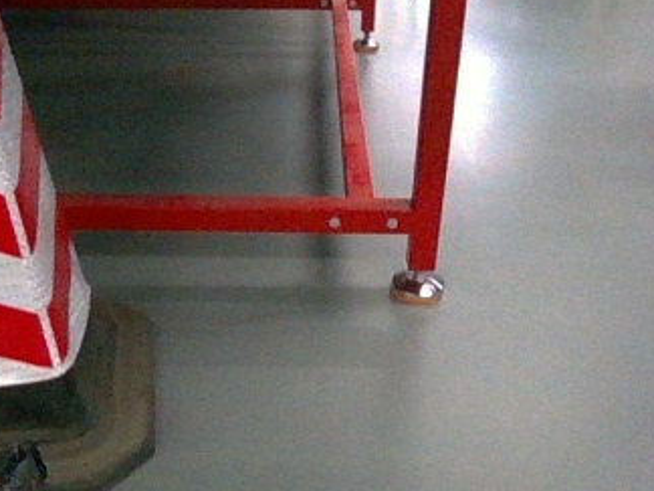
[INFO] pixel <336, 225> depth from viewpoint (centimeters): 114.3
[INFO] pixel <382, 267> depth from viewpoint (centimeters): 128.7
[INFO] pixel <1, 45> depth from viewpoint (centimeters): 79.8
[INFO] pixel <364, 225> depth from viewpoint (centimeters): 114.2
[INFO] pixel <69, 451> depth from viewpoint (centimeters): 85.5
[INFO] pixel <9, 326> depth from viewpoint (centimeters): 81.4
